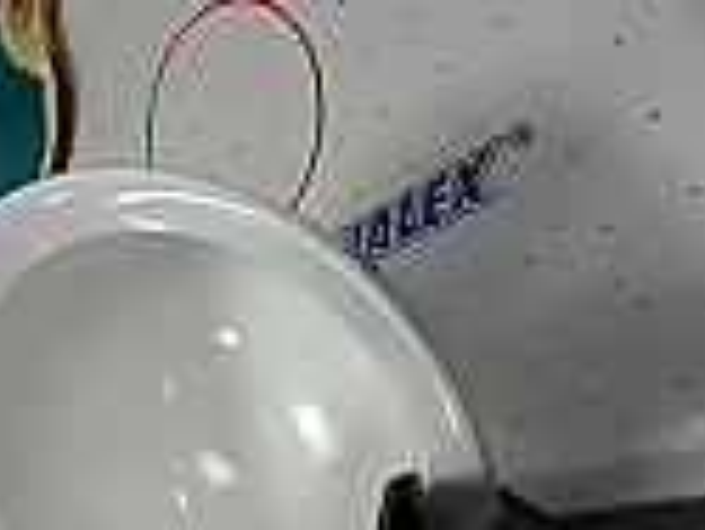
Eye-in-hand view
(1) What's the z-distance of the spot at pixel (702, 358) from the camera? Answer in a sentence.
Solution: In camera coordinates, the spot at pixel (702, 358) has a depth of 14.2 cm.
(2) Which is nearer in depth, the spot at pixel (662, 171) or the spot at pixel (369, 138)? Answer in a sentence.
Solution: Of the spot at pixel (662, 171) and the spot at pixel (369, 138), nearest the camera position is the spot at pixel (662, 171).
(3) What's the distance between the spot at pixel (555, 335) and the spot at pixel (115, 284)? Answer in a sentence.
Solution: The spot at pixel (115, 284) lies at a distance from the spot at pixel (555, 335) of about 13.4 cm.
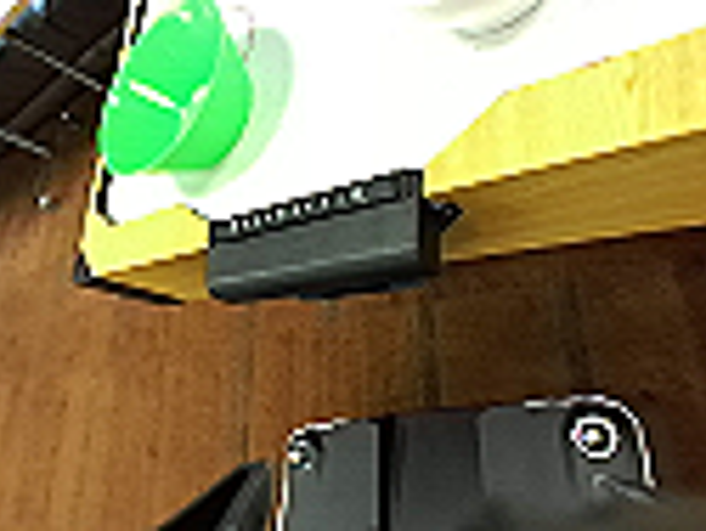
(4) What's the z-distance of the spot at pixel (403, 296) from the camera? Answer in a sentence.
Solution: In camera coordinates, the spot at pixel (403, 296) has a depth of 127.0 cm.
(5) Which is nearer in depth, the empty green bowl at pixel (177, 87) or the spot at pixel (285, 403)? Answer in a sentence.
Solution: Of the empty green bowl at pixel (177, 87) and the spot at pixel (285, 403), nearest the camera position is the empty green bowl at pixel (177, 87).
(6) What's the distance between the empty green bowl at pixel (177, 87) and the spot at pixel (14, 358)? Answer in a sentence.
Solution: The spot at pixel (14, 358) lies at a distance from the empty green bowl at pixel (177, 87) of about 276.7 cm.
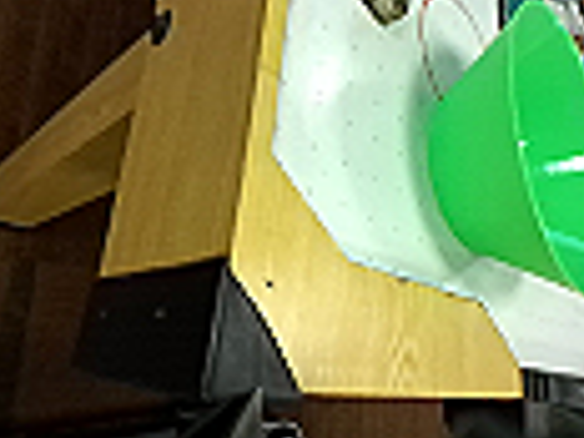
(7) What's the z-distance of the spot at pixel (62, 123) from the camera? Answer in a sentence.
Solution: In camera coordinates, the spot at pixel (62, 123) has a depth of 53.6 cm.
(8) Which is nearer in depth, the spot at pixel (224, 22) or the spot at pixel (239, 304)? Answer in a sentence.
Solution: Of the spot at pixel (224, 22) and the spot at pixel (239, 304), nearest the camera position is the spot at pixel (239, 304).
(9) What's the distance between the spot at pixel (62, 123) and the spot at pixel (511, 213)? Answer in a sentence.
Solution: The spot at pixel (511, 213) lies at a distance from the spot at pixel (62, 123) of about 48.5 cm.
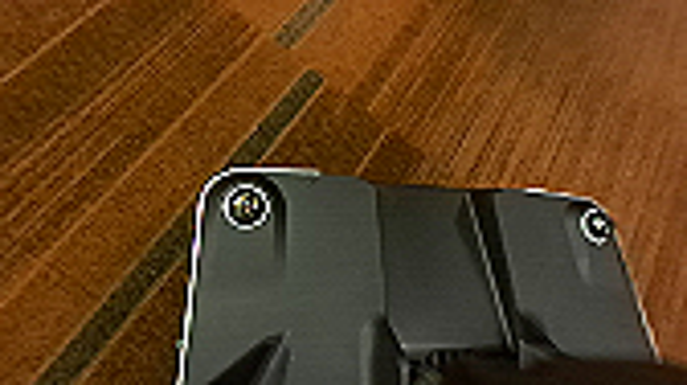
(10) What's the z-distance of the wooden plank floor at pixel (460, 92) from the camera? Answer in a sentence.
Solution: In camera coordinates, the wooden plank floor at pixel (460, 92) has a depth of 98.6 cm.
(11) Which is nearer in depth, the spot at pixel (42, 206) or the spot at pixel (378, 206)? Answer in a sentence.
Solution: Of the spot at pixel (42, 206) and the spot at pixel (378, 206), nearest the camera position is the spot at pixel (378, 206).
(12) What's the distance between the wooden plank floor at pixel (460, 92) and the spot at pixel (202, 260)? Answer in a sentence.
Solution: The spot at pixel (202, 260) lies at a distance from the wooden plank floor at pixel (460, 92) of about 81.1 cm.
